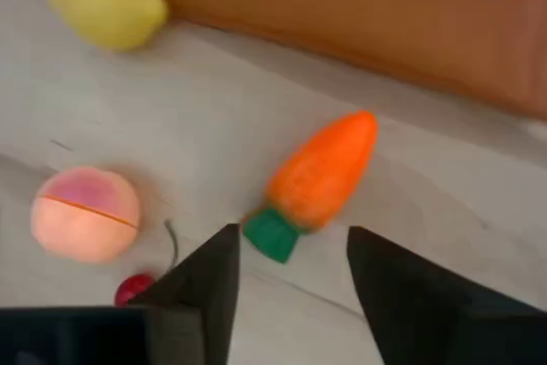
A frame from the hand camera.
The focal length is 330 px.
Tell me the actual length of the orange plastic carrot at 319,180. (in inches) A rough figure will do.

4 in

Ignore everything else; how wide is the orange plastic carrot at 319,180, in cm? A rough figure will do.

4 cm

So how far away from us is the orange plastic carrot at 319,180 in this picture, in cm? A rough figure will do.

17 cm

